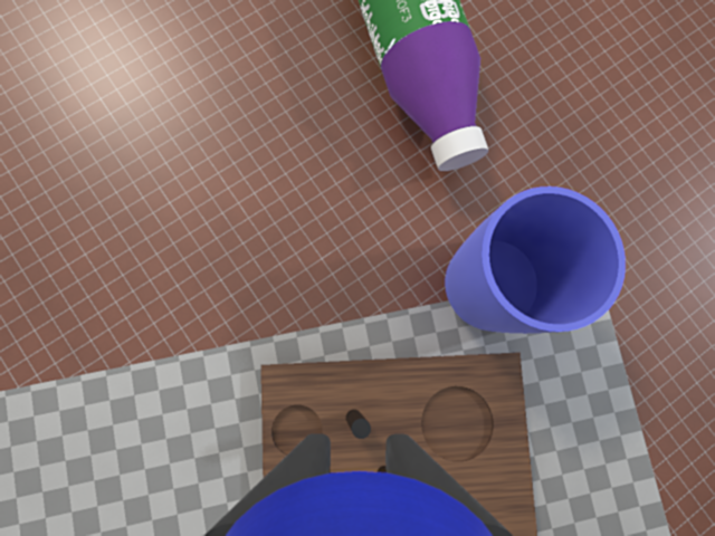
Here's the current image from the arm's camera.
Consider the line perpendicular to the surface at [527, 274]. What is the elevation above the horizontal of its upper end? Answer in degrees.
89 deg
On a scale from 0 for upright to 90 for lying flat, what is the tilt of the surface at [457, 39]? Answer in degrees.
70 deg
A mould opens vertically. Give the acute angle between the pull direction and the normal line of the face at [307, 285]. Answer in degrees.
0 deg
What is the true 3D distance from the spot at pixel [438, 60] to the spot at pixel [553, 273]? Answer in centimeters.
13.3 cm
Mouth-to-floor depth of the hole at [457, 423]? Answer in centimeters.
0.4 cm
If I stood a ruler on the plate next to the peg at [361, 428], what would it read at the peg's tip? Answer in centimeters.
4.9 cm
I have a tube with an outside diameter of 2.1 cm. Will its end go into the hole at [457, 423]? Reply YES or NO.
YES
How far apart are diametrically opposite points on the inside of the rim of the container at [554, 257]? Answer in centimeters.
6.0 cm
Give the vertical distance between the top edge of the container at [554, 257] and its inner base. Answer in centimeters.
8.2 cm
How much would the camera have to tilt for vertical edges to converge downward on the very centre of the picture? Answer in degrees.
10 deg
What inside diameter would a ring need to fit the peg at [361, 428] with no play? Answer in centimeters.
0.9 cm
